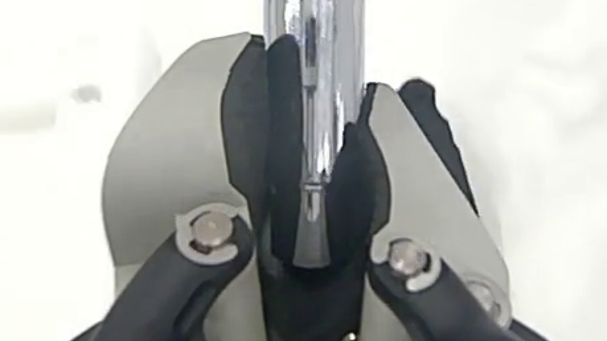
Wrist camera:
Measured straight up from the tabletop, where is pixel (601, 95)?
roughly 0.0 inches
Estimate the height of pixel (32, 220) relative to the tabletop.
roughly 1.1 inches
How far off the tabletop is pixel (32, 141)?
roughly 1.2 inches
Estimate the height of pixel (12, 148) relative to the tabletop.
roughly 1.1 inches
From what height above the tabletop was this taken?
roughly 12.3 inches
